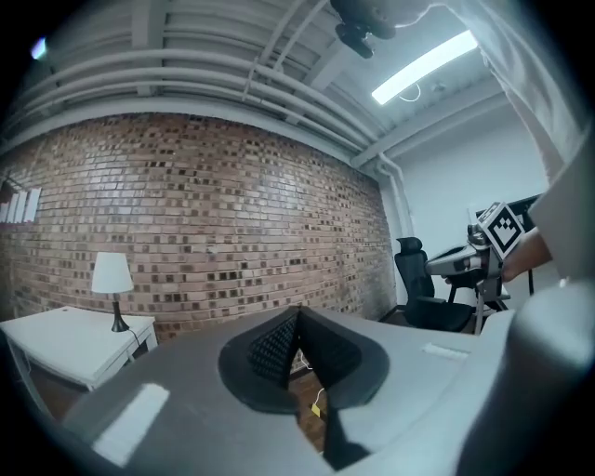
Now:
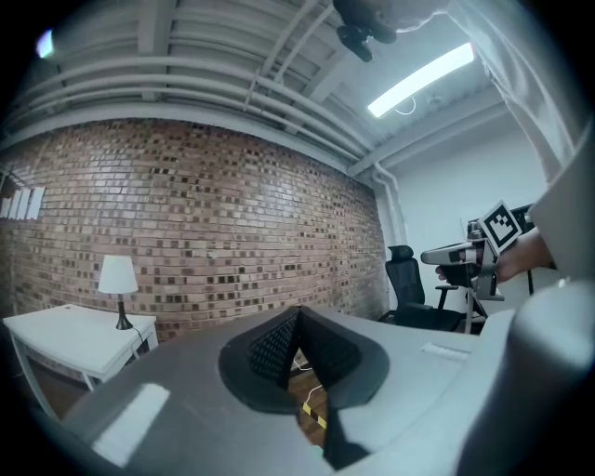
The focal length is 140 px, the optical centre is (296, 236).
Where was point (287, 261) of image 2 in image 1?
[292, 255]
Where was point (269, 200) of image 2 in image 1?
[271, 191]
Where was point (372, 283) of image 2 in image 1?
[379, 277]
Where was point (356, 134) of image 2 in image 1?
[359, 123]
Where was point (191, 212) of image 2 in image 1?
[189, 205]
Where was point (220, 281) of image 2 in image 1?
[222, 277]
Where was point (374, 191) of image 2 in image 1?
[378, 182]
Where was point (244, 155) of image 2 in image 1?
[244, 146]
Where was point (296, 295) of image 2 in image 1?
[302, 290]
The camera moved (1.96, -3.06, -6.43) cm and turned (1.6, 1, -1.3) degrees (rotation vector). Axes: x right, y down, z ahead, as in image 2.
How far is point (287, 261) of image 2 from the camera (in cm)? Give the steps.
Same point in image 1: (292, 255)
Lens distortion: small
Without the rotation = (292, 255) rotated by (-1.6, -1, 1.3) degrees = (289, 259)
Shift in x = 289 - 287 = 2 px, too small to triangulate
Depth by eye: about 120.0 cm
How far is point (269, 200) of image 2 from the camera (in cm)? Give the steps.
Same point in image 1: (271, 191)
Lens distortion: small
Without the rotation = (271, 191) rotated by (-1.6, -1, 1.3) degrees = (270, 195)
Shift in y = 195 - 200 = -5 px, too small to triangulate
Depth by eye: about 121.8 cm
